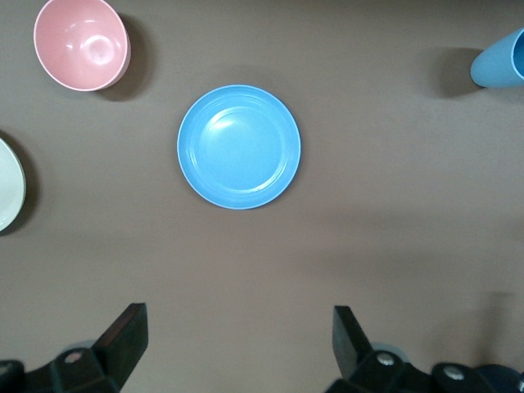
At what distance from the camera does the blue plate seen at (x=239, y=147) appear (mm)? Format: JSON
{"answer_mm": 529}
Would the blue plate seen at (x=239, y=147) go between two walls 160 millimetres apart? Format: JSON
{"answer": false}
